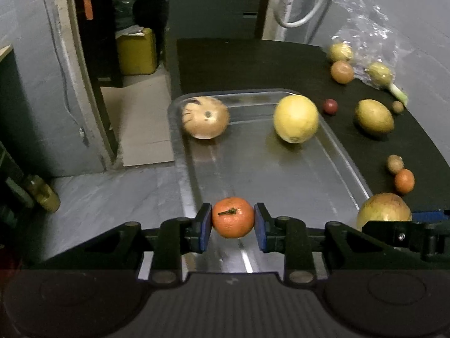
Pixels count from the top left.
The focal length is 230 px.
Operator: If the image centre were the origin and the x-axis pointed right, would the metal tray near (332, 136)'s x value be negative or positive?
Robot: positive
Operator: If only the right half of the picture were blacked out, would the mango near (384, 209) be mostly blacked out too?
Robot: yes
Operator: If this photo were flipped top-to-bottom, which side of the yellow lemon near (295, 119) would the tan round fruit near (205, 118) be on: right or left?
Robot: left
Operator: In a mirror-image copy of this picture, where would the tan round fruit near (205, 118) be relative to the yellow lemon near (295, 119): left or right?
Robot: right
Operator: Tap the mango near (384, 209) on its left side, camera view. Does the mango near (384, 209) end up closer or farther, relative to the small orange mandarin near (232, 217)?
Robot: farther
